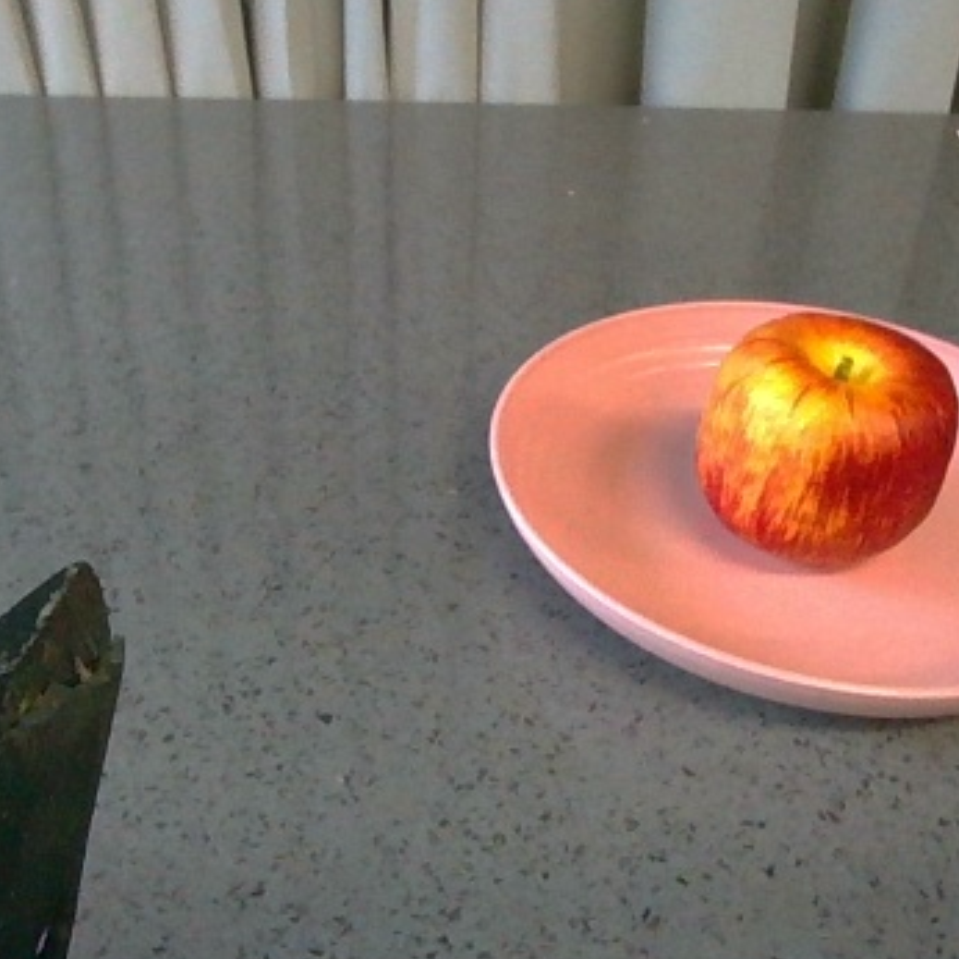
If I poke the plate located at x=918, y=633 on its left side, will it slide toward the centre of the photo?
1: yes
2: no
2
If I flick the plate located at x=918, y=633 sideways toward whichever left-or-right border of the image is closest, does it go left or right?
1: left
2: right
2
